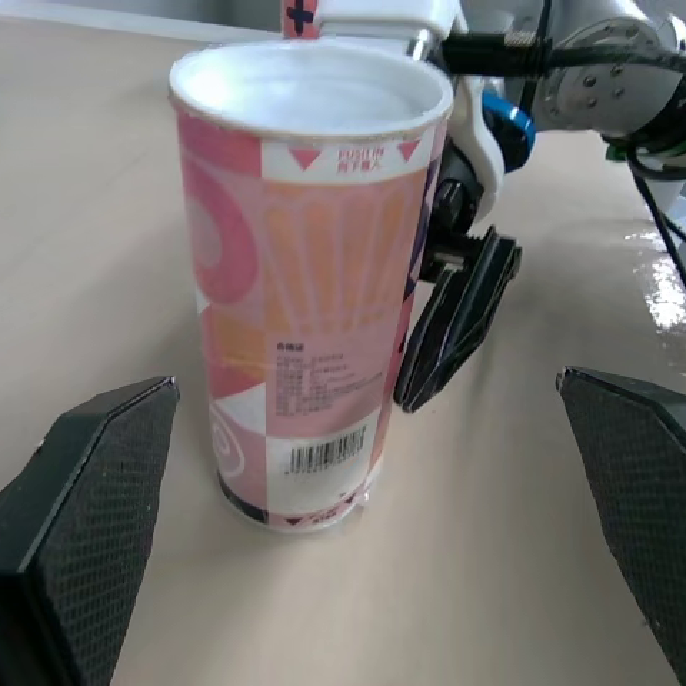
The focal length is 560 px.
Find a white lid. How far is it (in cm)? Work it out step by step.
Position in the image: (283, 89)
Endpoints: (172, 90), (452, 90)
Size in the image = 452 - 172 = 280 px
Actual size: about 6.3 cm
Depth = focal length * actual size / size in the image = 560 * 6.3 / 280 = 12.6 cm
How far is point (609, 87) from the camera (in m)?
0.258
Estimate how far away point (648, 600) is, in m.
0.075
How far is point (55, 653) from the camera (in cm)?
6.0
